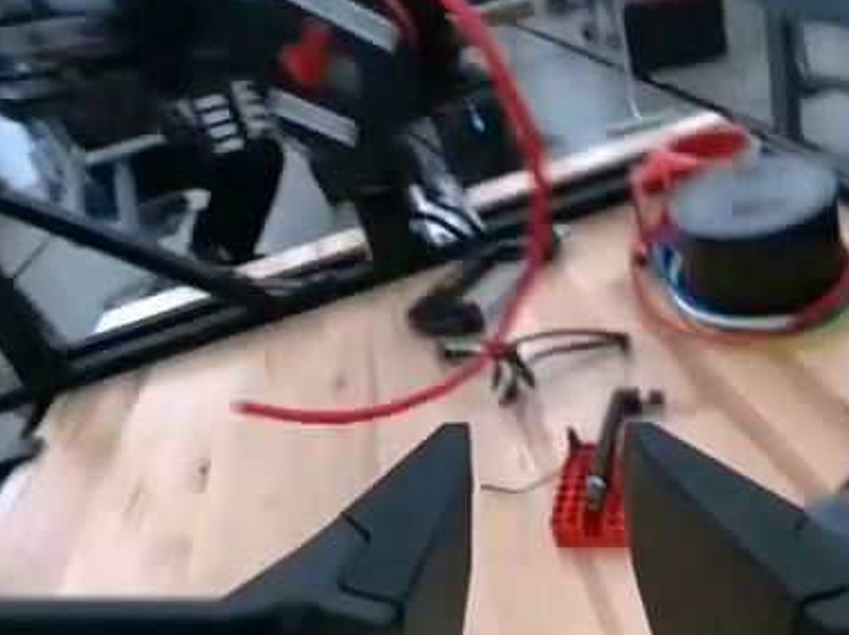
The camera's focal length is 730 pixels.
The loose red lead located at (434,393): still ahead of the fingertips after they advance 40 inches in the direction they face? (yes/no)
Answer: No
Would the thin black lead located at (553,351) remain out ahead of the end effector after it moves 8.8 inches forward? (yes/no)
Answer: Yes
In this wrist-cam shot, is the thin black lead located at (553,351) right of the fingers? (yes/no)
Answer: Yes
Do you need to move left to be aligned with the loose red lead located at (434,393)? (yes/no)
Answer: Yes
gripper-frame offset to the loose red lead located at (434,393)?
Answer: Left: 1.6 inches, then down: 6.6 inches, then forward: 14.9 inches
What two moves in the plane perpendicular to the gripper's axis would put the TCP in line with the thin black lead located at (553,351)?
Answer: Right: 1.7 inches, then down: 5.4 inches
